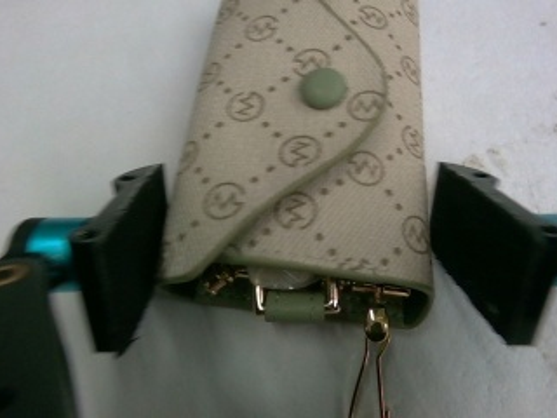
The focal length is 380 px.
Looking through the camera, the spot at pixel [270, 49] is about 3.4 in away.
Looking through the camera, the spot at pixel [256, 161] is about 3.2 in away.
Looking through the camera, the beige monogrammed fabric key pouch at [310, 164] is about 3.1 in away.
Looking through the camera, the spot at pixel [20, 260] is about 2.5 in away.
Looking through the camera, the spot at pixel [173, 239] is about 3.0 in away.
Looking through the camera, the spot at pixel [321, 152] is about 3.1 in away.
